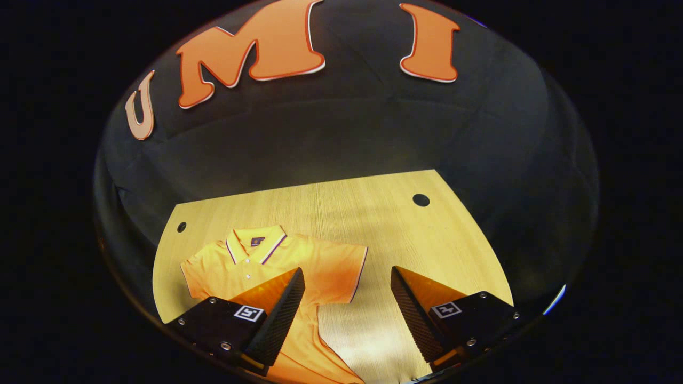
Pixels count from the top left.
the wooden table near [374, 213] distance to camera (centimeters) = 44.3
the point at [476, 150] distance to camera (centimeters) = 45.8
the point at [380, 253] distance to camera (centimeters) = 35.3
